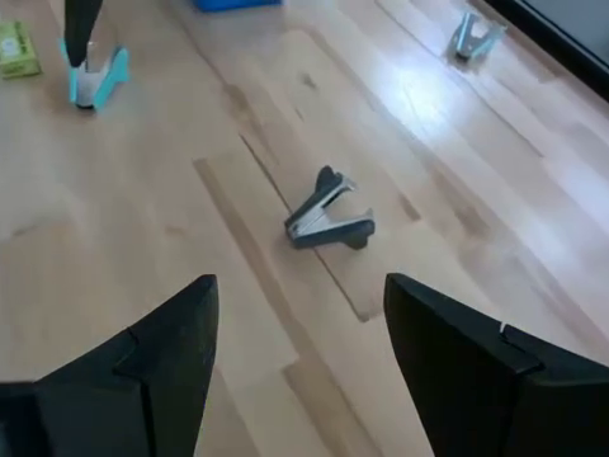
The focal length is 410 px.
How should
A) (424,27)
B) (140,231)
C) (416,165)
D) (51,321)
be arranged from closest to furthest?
1. (51,321)
2. (140,231)
3. (416,165)
4. (424,27)

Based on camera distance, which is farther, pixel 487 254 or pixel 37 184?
pixel 487 254

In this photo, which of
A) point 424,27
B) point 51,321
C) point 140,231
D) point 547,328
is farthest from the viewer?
point 424,27

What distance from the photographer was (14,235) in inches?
9.30

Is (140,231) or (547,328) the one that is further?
(547,328)

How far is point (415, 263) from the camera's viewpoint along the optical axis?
11.34 inches

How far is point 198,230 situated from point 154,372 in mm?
212

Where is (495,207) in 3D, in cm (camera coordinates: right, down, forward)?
(14.6, -1.6, 33.0)

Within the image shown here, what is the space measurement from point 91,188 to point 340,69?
24.0cm

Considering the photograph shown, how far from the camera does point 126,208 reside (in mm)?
262

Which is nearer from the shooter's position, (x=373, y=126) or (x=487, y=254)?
(x=487, y=254)

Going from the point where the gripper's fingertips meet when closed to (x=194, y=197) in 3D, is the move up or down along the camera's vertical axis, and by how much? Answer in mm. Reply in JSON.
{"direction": "up", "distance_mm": 40}

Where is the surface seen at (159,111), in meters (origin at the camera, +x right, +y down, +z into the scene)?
(-0.112, -0.090, 0.310)

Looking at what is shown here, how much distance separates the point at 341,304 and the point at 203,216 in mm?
106

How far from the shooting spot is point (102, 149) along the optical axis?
28.1cm

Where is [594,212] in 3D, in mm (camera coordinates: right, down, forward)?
(233, -13, 350)

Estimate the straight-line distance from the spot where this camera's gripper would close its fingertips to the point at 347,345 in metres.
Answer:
0.149

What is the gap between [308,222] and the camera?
0.268 metres

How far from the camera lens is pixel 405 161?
335mm

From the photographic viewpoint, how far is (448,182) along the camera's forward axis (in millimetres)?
333

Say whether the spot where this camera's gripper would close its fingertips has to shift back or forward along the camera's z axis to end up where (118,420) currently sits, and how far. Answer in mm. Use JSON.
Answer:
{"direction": "back", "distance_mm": 61}

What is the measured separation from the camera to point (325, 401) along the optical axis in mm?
228

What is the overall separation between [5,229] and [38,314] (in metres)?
0.062

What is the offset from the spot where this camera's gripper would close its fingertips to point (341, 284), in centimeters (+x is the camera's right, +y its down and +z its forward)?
(2.2, 1.8, 15.8)

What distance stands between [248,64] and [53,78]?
0.515 ft

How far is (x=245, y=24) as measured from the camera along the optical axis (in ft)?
1.269

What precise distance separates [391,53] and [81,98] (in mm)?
283
